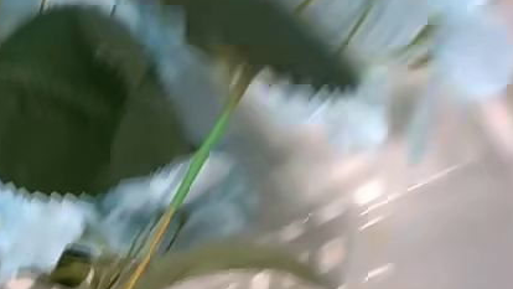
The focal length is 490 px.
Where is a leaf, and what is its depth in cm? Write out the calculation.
Location: (66, 99)
Edge pixels: (16, 31), (93, 194)
Size in pixels = √((93 − 16)² + (194 − 31)²) = 180 px
Physical size ≈ 7.4 cm
Distance from the camera = focal length × physical size ÷ size in pixels = 490 × 7.4 ÷ 180 = 20.1 cm
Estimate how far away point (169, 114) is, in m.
0.202
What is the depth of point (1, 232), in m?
0.215
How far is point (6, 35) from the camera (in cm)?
20.2
